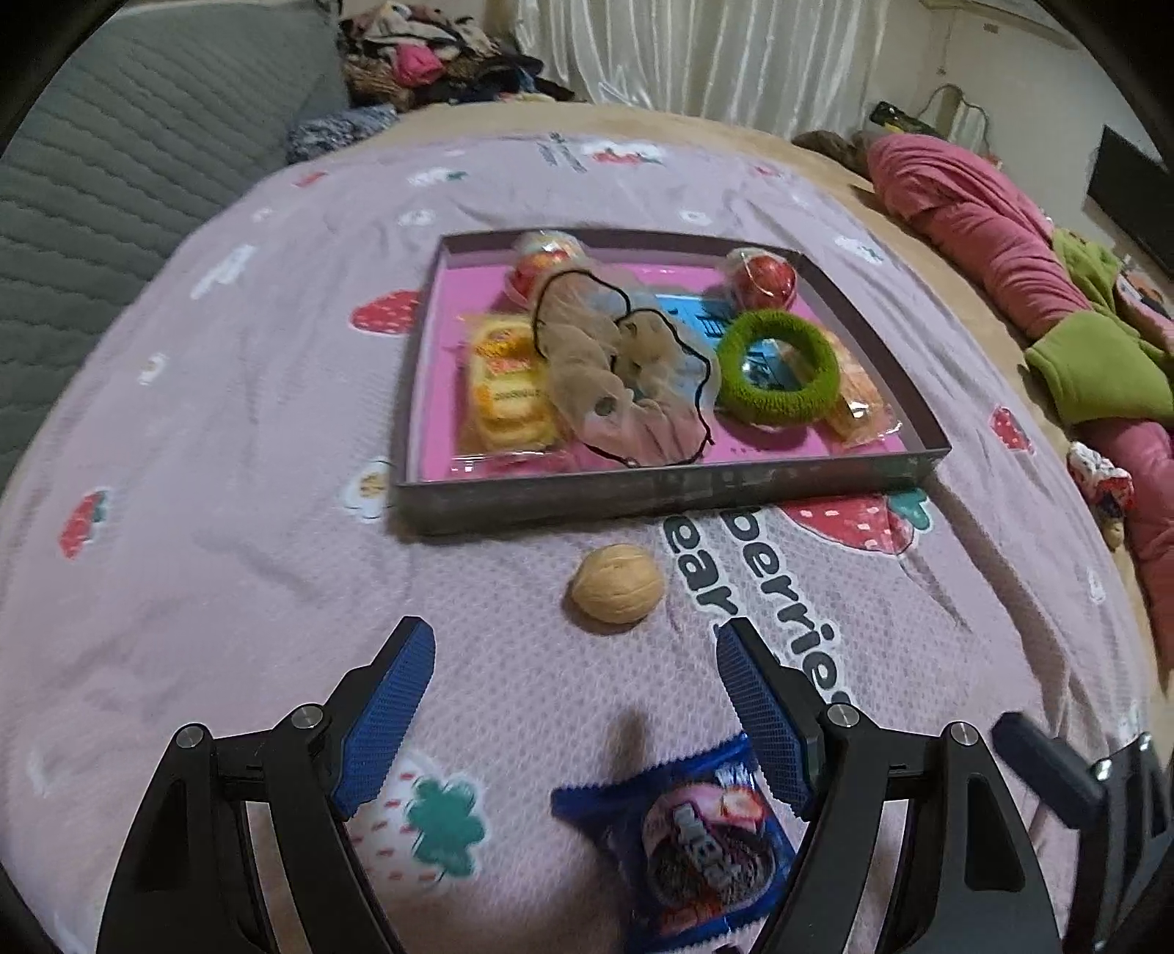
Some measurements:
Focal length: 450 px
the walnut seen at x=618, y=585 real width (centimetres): 3.3
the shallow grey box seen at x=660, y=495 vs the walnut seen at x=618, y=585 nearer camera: walnut
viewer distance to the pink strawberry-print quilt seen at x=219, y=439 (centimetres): 20.1
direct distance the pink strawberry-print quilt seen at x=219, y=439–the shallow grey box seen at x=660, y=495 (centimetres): 24.8
